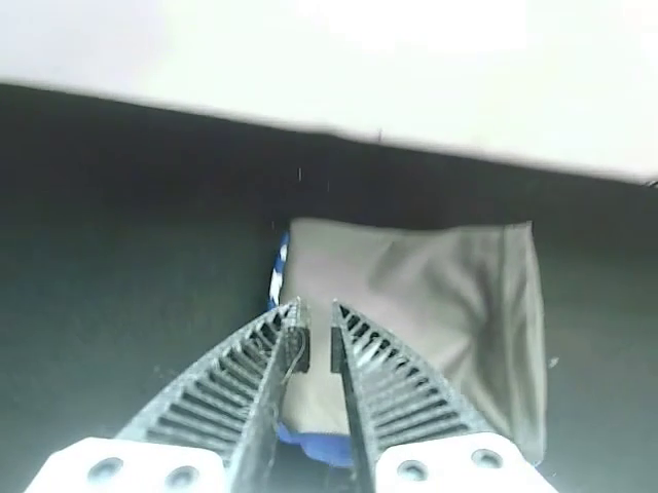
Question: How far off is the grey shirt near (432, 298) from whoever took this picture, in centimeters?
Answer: Close to 33.7 centimeters.

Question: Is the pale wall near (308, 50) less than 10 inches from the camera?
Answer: No

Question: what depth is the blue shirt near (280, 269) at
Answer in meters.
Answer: The camera is 0.343 meters from the blue shirt near (280, 269).

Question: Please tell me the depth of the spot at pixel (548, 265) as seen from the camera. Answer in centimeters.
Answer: I'd estimate 42.5 centimeters.

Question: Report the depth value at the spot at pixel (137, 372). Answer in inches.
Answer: I'd estimate 12.4 inches.

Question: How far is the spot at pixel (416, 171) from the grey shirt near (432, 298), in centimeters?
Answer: 15.3 centimeters

